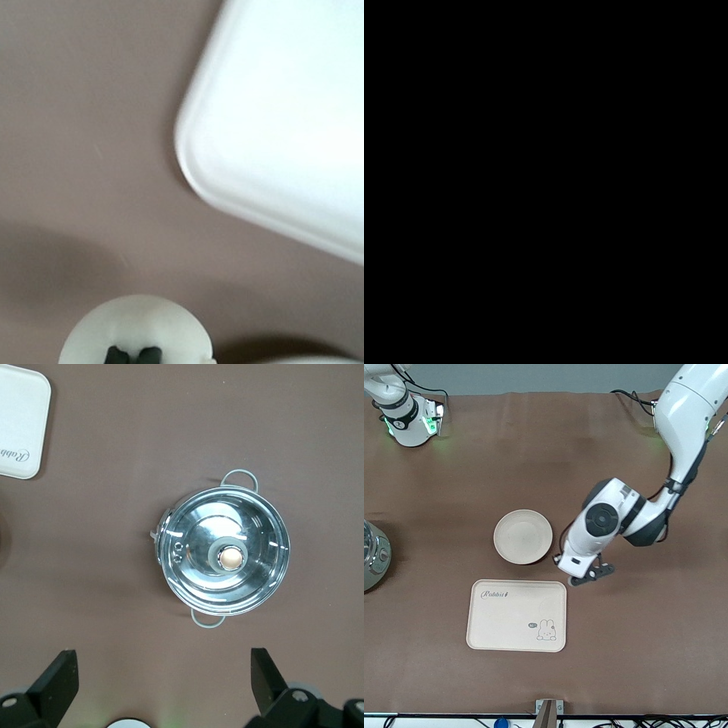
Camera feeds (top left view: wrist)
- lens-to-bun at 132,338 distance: 6.1 inches
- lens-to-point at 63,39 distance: 8.4 inches
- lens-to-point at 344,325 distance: 10.4 inches
